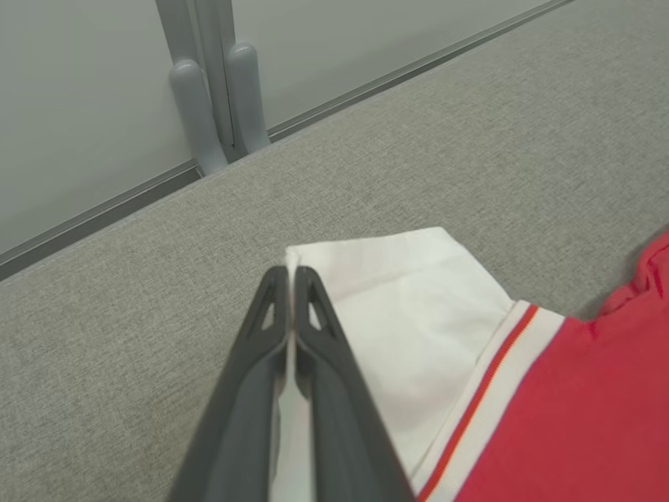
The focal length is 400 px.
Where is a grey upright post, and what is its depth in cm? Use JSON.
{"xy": [203, 26], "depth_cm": 42.2}
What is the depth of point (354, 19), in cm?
51.2
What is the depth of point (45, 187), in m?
0.475
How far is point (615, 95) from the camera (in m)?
0.272
